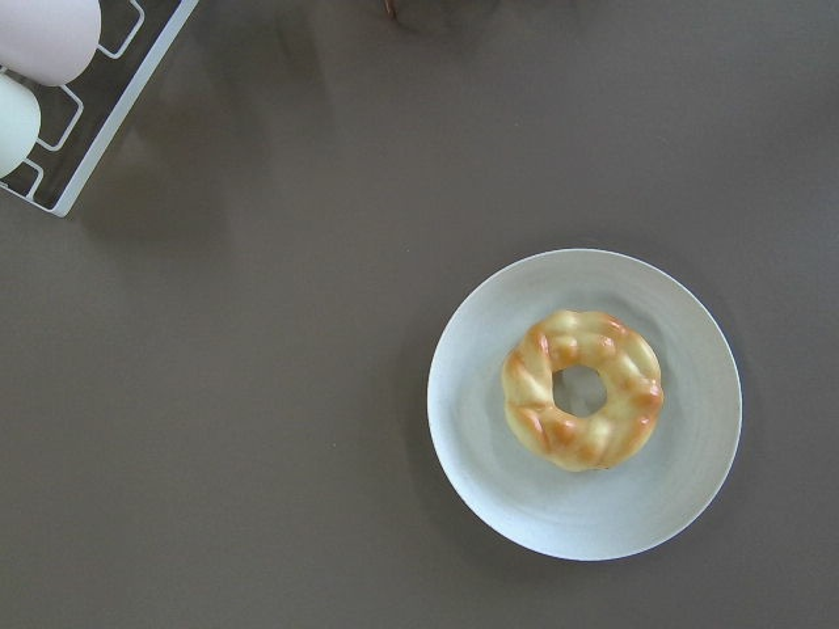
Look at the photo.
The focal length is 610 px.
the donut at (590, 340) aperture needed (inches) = 4.0
